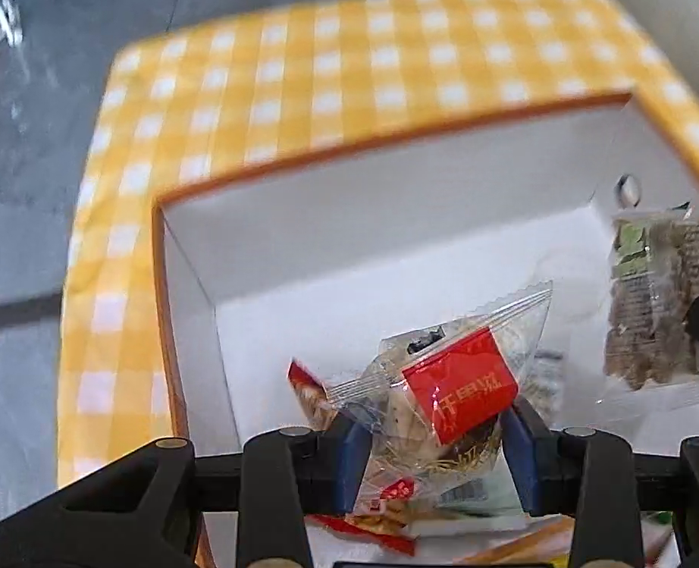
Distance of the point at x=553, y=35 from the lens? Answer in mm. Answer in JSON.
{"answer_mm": 506}
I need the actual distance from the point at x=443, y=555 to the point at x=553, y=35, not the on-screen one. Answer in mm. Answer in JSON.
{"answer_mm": 487}
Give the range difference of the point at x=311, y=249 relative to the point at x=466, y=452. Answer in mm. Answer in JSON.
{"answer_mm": 215}
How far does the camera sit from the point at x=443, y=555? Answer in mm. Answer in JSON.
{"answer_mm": 262}
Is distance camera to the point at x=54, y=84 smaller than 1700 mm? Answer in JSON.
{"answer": true}
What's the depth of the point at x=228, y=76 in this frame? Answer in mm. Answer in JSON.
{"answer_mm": 505}
